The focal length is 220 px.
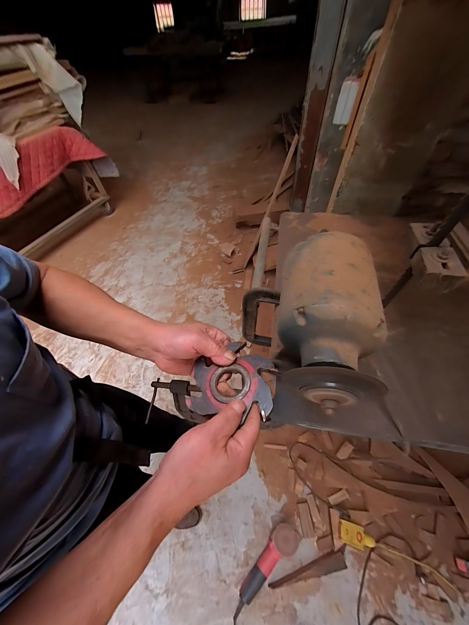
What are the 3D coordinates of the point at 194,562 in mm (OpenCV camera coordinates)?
(-159, 995, 890)

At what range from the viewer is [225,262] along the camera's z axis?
184.6 centimetres

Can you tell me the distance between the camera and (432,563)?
32.64 inches

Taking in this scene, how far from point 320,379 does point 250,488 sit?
3.424ft

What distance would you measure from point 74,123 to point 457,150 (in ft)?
7.442

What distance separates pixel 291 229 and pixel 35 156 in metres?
1.830

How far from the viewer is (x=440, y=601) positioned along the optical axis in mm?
779

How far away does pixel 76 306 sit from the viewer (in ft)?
1.041

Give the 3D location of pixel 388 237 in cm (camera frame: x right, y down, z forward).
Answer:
(43.3, -21.2, 63.0)

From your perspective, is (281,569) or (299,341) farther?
(281,569)

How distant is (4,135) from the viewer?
1.296 m

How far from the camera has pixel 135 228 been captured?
205.2cm

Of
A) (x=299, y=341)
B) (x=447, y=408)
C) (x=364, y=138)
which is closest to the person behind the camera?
(x=299, y=341)

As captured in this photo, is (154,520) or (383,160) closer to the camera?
(154,520)

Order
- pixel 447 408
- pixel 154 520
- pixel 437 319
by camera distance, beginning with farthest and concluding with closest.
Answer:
1. pixel 437 319
2. pixel 447 408
3. pixel 154 520

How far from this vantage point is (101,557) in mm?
190

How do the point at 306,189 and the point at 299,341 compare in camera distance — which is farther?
the point at 306,189

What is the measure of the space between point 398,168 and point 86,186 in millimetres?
2352

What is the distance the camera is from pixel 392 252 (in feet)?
1.985

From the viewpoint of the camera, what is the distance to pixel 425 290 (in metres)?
0.335

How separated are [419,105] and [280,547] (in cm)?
145.0

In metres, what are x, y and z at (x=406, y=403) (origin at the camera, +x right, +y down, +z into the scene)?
(0.301, 0.159, 0.390)

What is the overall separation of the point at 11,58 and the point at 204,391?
7.295 ft
